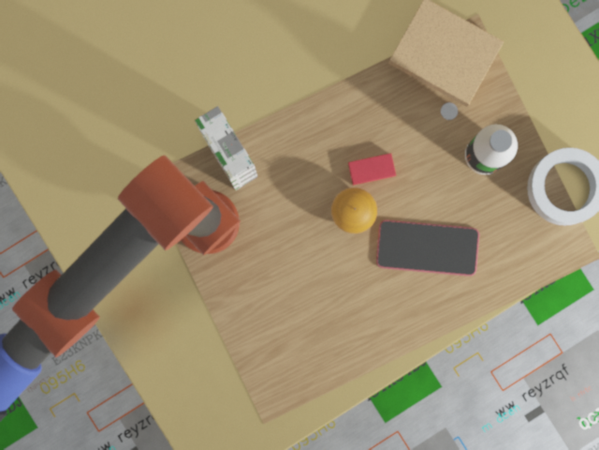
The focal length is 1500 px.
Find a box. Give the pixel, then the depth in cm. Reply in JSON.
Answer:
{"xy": [445, 52], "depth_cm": 218.9}

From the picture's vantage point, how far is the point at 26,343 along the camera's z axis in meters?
1.77

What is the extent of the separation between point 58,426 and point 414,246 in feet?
3.36

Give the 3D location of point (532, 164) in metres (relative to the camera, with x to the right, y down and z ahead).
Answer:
(0.343, -0.089, 2.210)

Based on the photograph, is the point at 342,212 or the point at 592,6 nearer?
the point at 342,212

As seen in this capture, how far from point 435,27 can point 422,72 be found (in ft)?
0.23

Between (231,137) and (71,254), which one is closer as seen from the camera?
(231,137)

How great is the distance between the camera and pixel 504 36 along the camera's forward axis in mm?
2223

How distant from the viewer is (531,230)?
220.4cm

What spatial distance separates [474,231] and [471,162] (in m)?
0.10

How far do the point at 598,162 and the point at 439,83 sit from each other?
0.841 feet

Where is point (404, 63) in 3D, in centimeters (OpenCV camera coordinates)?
(15.4, -23.6, 218.7)

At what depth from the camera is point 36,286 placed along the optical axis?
1749mm

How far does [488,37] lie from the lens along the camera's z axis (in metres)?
2.19

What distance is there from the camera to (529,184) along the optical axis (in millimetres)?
2193

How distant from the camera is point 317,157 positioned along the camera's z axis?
2210mm

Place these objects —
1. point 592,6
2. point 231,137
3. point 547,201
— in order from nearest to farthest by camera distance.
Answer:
point 231,137, point 547,201, point 592,6

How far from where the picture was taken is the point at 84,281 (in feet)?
5.58
